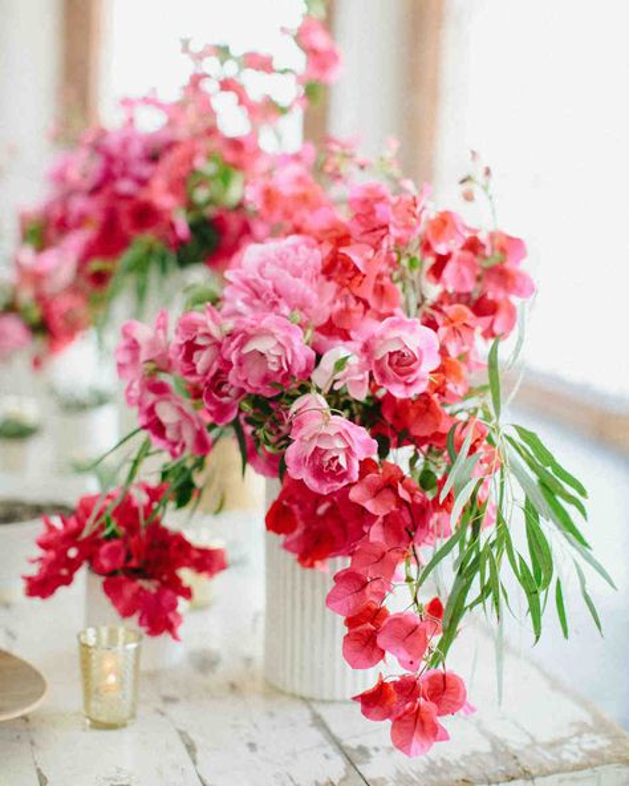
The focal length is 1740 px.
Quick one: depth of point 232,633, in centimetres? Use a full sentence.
The distance from the camera to point 232,633 comes out to 142 cm.

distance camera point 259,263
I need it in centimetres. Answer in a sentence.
In this image, the depth of point 259,263 is roughly 120 cm.

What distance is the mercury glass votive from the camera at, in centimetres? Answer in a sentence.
Looking through the camera, the mercury glass votive is about 123 cm away.

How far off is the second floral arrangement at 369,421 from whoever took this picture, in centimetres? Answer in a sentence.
Judging by eye, the second floral arrangement at 369,421 is 119 cm from the camera.

